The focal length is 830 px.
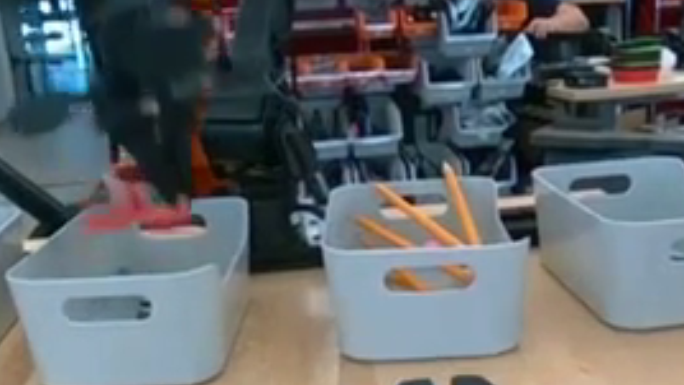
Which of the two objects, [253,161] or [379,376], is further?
[253,161]

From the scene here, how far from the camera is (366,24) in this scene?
2400 mm

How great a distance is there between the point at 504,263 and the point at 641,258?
0.10 meters

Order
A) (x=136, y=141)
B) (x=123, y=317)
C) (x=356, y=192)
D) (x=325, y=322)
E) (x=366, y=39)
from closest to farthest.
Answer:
(x=123, y=317) < (x=136, y=141) < (x=325, y=322) < (x=356, y=192) < (x=366, y=39)

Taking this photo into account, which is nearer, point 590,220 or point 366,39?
point 590,220

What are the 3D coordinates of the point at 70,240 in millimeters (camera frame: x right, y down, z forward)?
(-203, 37, 619)

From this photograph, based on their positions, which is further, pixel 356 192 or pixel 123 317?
pixel 356 192

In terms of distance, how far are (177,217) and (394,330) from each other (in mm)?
198

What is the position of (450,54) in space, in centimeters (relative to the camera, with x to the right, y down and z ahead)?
(30.2, -37.7, 232.9)

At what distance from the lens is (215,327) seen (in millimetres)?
532

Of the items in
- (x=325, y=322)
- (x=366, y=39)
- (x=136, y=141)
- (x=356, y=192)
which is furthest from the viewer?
(x=366, y=39)

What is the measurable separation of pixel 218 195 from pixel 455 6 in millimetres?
1693

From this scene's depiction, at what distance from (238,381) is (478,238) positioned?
213 mm

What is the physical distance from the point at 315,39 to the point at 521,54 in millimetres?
594

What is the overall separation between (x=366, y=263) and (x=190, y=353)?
127mm

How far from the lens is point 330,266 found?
53.9cm

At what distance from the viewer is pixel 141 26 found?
533 millimetres

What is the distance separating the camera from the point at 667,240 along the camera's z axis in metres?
0.55

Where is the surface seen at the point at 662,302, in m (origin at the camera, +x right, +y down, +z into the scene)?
(0.221, 0.076, 0.561)

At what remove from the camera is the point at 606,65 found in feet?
8.24

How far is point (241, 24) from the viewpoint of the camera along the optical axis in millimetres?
737

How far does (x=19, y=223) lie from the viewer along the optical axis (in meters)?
0.68

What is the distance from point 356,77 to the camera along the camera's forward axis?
7.830 ft
